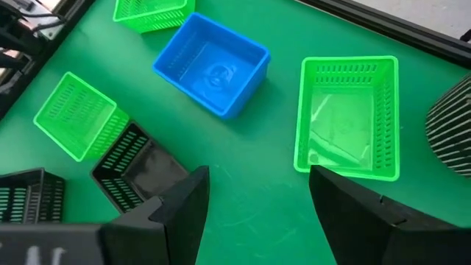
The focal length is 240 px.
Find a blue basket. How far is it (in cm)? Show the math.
Position in the image: (211, 62)
Endpoints: (191, 96), (235, 32)
Span in pixels = √((235 - 191)² + (96 - 32)²) = 78 px
Actual span ≈ 12.8 cm
Depth = focal length × actual span / span in pixels = 240 × 12.8 / 78 = 39.4 cm
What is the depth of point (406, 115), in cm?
31.9
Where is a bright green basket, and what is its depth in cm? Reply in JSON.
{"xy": [146, 15], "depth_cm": 42.2}
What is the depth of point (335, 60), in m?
0.305
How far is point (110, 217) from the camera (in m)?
0.406
